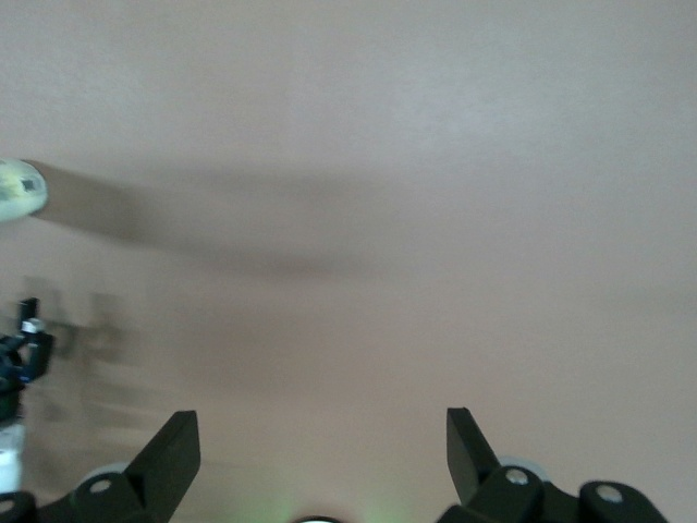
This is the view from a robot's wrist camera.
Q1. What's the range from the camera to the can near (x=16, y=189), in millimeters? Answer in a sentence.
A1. From the lens, the can near (x=16, y=189) is about 496 millimeters away.

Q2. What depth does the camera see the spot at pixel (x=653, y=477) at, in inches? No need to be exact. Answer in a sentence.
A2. The spot at pixel (x=653, y=477) has a depth from the camera of 24 inches.

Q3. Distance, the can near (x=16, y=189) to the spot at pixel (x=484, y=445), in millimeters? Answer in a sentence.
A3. In the real scene, the can near (x=16, y=189) and the spot at pixel (x=484, y=445) are separated by 591 millimeters, point to point.

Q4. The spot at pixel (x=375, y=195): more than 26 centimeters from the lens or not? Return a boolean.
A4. True

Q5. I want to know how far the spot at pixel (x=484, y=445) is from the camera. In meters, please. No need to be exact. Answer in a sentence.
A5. The z-distance from the camera to the spot at pixel (x=484, y=445) is 0.12 meters.

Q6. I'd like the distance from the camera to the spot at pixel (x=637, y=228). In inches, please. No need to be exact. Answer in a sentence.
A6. The depth of the spot at pixel (x=637, y=228) is 20 inches.

